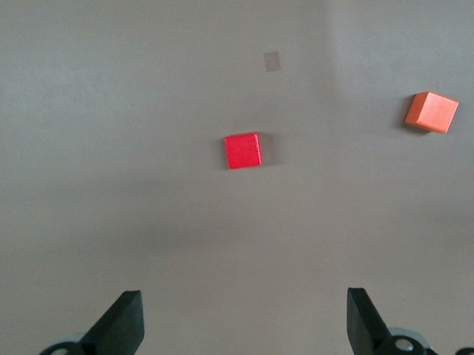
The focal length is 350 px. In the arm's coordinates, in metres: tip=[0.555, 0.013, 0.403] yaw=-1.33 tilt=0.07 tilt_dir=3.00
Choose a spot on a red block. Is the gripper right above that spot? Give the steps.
Red block: at (243, 147)
Going straight down, the gripper lands at: (269, 164)
Offset right in the image ≈ -0.037 m
Offset up in the image ≈ 0.033 m
Image right, in the arm's axes = (cos(yaw), sin(yaw)) = (cos(-1.33), sin(-1.33)) = (0.238, -0.971)
Image up, in the arm's axes = (-sin(yaw), cos(yaw)) = (0.971, 0.238)
Move = offset right × image right + offset up × image up = -0.037 × (0.238, -0.971) + 0.033 × (0.971, 0.238) = (0.023, 0.044) m
New position = tip + move = (0.555, 0.013) + (0.023, 0.044) = (0.578, 0.057) m
Length of the move = √(0.023² + 0.044²) = 0.050 m
Lined up (within 0.02 m)? 0.050 ≥ 0.02, so no
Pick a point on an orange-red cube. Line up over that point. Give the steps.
Orange-red cube: at (431, 112)
Going straight down, the gripper lands at: (269, 164)
Offset right in the image ≈ 0.243 m
Offset up in the image ≈ 0.078 m
Image right, in the arm's axes = (cos(yaw), sin(yaw)) = (cos(-1.33), sin(-1.33)) = (0.238, -0.971)
Image up, in the arm's axes = (-sin(yaw), cos(yaw)) = (0.971, 0.238)
Move = offset right × image right + offset up × image up = 0.243 × (0.238, -0.971) + 0.078 × (0.971, 0.238) = (0.134, -0.217) m
New position = tip + move = (0.555, 0.013) + (0.134, -0.217) = (0.689, -0.204) m
Length of the move = √(0.134² + (-0.217)²) = 0.255 m
Lined up to begin with (within 0.02 m)? 0.255 ≥ 0.02, so no
